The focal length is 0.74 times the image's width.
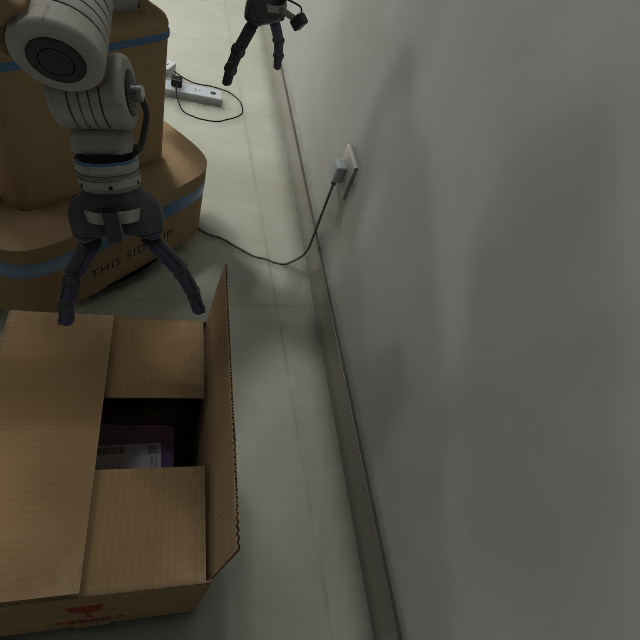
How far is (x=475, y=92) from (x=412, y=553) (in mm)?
635

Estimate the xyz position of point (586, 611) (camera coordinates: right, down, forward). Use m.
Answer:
(0.232, 0.253, 0.418)

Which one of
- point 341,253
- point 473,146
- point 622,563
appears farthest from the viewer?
point 341,253

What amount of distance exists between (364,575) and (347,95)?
0.96 m

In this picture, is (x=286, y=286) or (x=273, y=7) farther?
(x=286, y=286)

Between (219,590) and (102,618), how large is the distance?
6.81 inches

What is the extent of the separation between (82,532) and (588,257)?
60.2cm

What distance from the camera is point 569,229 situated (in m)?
0.46

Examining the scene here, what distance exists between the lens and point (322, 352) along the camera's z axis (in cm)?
108.9

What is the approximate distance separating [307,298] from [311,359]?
17.8 cm

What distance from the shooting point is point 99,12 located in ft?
1.21

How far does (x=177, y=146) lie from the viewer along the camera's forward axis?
107.2 centimetres

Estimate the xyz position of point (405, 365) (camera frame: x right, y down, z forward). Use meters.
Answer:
(0.132, 0.070, 0.744)

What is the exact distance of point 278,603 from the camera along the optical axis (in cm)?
76.6

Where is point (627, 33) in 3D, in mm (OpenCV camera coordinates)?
(264, -246, 412)

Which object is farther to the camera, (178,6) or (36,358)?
(178,6)

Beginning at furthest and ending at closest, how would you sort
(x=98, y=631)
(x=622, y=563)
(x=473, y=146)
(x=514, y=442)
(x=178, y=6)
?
(x=178, y=6), (x=98, y=631), (x=473, y=146), (x=514, y=442), (x=622, y=563)

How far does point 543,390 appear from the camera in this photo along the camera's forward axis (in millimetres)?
478

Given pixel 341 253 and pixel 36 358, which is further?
pixel 341 253

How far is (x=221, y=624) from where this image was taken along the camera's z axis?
0.73m

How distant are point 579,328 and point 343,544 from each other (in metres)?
0.60

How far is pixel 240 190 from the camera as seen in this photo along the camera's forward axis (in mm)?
1356

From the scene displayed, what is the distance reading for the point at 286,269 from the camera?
4.005 ft
